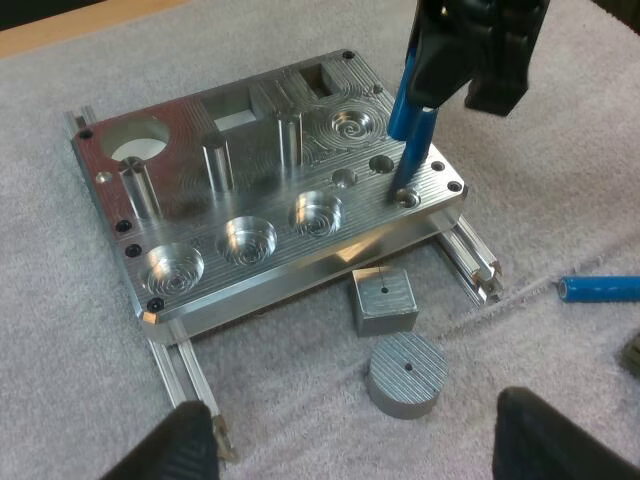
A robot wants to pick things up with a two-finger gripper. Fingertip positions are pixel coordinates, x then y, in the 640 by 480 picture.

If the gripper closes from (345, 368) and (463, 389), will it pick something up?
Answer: Yes

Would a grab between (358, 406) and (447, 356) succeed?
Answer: Yes

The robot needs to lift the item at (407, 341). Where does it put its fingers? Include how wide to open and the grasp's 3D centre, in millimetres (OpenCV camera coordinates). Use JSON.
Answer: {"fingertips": [[353, 363], [455, 399]], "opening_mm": 71, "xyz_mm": [48, 87, 408]}

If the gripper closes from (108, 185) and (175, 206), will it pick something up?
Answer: Yes

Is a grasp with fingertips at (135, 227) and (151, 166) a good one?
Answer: Yes

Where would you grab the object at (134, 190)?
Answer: [[113, 196], [171, 195]]

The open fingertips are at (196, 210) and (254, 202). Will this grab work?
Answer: No

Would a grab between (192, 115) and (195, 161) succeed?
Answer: No

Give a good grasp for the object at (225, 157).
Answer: [[191, 176], [246, 167]]

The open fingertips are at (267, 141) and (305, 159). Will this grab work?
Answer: Yes

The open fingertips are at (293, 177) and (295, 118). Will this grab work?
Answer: Yes

